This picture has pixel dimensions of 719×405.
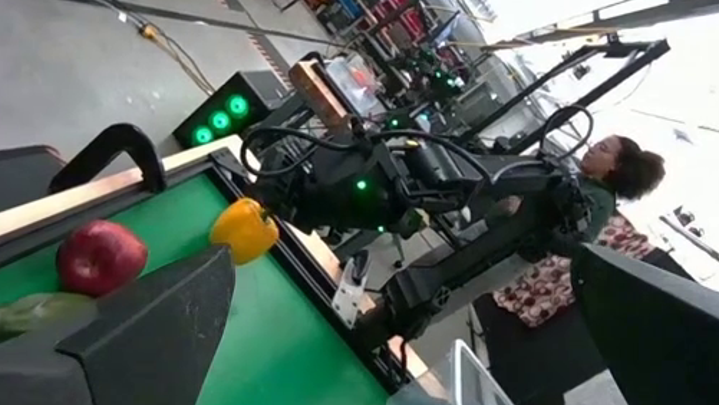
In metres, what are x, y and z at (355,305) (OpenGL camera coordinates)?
(-0.007, -0.173, -0.792)

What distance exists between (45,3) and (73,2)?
22.7 cm

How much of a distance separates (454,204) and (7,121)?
5.652 ft

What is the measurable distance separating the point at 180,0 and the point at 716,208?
5.093m

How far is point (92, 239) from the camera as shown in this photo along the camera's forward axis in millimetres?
396

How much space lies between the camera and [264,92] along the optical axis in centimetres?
220.2

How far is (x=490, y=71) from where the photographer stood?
17.031ft

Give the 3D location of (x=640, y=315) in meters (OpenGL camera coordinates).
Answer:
(0.052, -0.021, -0.085)

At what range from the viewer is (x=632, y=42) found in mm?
1799

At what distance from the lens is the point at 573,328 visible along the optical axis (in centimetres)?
347.5

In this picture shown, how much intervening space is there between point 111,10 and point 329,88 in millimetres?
1654

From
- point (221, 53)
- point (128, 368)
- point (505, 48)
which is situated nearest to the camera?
point (128, 368)

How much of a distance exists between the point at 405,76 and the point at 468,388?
2299mm

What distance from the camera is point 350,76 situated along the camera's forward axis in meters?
2.033

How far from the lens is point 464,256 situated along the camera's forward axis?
0.687 m

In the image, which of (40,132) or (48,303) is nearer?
(48,303)

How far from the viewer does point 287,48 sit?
4.953m

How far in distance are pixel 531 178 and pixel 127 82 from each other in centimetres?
228.3

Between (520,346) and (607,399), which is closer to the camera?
(607,399)

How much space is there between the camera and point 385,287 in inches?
29.60

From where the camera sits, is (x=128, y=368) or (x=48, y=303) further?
(x=48, y=303)

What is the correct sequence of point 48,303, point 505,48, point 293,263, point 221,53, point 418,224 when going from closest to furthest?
point 48,303 < point 418,224 < point 293,263 < point 221,53 < point 505,48

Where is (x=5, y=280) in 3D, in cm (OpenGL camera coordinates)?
(-28.1, -6.2, -37.1)
